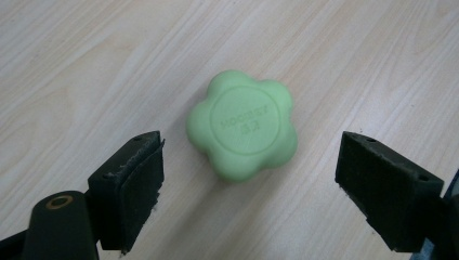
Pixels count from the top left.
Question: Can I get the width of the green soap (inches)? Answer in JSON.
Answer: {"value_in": 2.4}

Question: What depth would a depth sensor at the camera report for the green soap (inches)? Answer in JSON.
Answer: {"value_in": 5.0}

